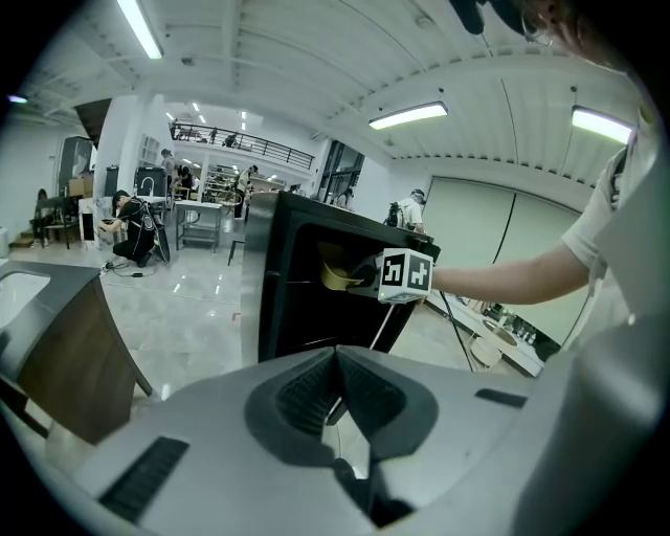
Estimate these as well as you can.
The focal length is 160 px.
Pick the nearer of the spot at pixel (x=412, y=328) and the spot at pixel (x=440, y=171).
Answer: spot at pixel (x=412, y=328)
What distance separates the spot at pixel (x=482, y=250) from the spot at pixel (x=440, y=171) in meters?
Answer: 1.83
How much further from the camera does the spot at pixel (x=420, y=317) appear to be than the spot at pixel (x=219, y=312) in meters?
Answer: 1.00
